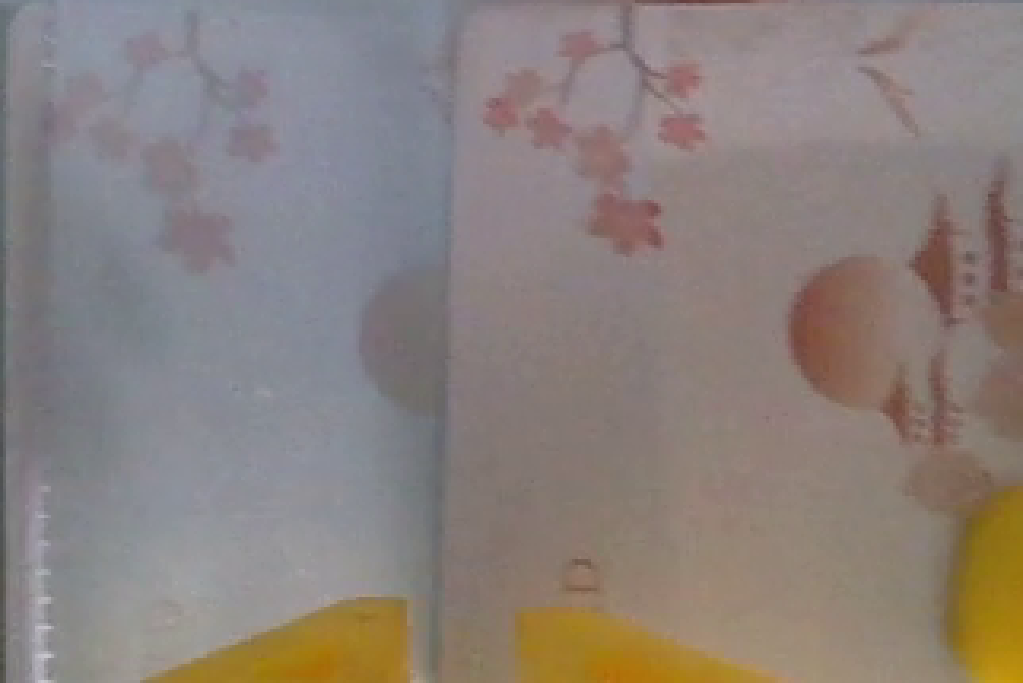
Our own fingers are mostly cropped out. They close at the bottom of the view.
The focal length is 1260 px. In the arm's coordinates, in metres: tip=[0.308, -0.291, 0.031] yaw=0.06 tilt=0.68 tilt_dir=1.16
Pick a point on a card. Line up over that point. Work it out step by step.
Card: at (779, 246)
Spot straight below the gripper: (431, 648)
Error right in the picture ≈ 0.026 m
Error up in the picture ≈ 0.032 m
Picture right, in the arm's axes = (cos(yaw), sin(yaw)) = (cos(0.06), sin(0.06)) = (0.998, 0.060)
Picture up, in the arm's axes = (-sin(yaw), cos(yaw)) = (-0.060, 0.998)
Move = error right * picture right + error up * picture up = 0.026 * (0.998, 0.060) + 0.032 * (-0.060, 0.998) = (0.024, 0.033) m
Target = tip + move = (0.308, -0.291) + (0.024, 0.033) = (0.332, -0.258) m
Length of the move = sqrt(0.024^2 + 0.033^2) = 0.041 m
Lined up already (within 0.02 m)? 0.041 >= 0.02, so no
